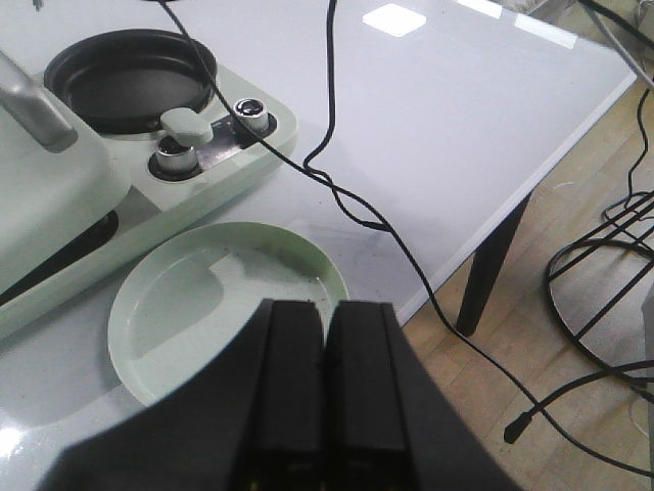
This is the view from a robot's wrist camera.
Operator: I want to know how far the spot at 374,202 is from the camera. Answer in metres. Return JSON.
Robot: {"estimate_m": 0.514}
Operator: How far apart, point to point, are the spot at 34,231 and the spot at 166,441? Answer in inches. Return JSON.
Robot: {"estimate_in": 12.3}
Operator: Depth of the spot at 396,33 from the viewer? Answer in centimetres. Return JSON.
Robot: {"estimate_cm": 75.6}
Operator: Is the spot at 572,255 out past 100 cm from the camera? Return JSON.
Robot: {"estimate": true}
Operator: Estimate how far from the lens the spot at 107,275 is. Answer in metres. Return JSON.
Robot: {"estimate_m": 0.431}
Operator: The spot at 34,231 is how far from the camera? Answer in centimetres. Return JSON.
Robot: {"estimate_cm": 32.9}
